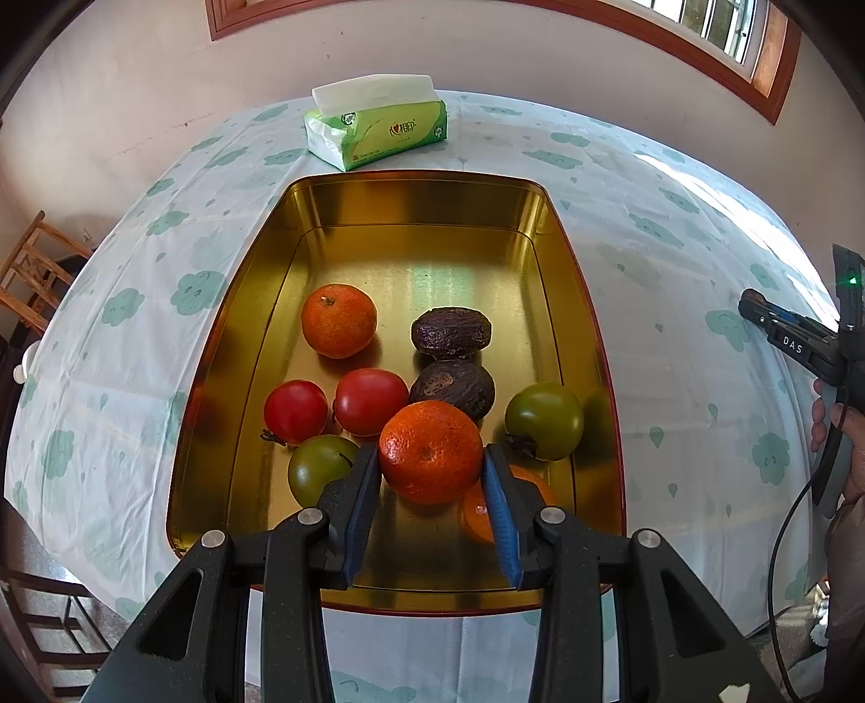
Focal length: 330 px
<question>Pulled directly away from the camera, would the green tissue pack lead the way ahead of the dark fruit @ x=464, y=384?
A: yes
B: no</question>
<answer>A</answer>
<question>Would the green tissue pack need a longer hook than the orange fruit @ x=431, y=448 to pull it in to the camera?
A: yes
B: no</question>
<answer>A</answer>
